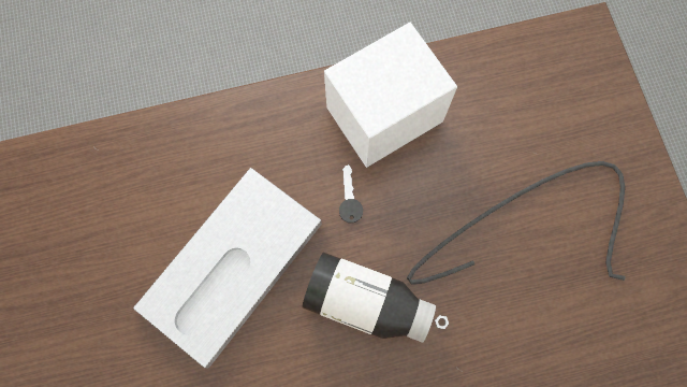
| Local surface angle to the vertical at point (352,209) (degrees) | 90 |
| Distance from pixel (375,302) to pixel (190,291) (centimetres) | 14.9 |
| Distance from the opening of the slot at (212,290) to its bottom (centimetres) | 0.7 |
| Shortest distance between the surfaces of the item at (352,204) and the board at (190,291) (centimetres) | 1.7 |
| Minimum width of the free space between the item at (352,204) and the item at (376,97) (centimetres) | 1.2 |
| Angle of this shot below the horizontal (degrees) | 75 |
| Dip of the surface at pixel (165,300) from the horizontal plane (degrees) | 0 |
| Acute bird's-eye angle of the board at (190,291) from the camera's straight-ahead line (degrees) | 39 |
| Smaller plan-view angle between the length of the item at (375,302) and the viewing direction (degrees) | 68 |
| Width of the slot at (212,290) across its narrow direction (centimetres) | 2.4 |
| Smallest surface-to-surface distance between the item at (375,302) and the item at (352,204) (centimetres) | 3.7 |
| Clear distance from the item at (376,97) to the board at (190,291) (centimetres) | 6.2 |
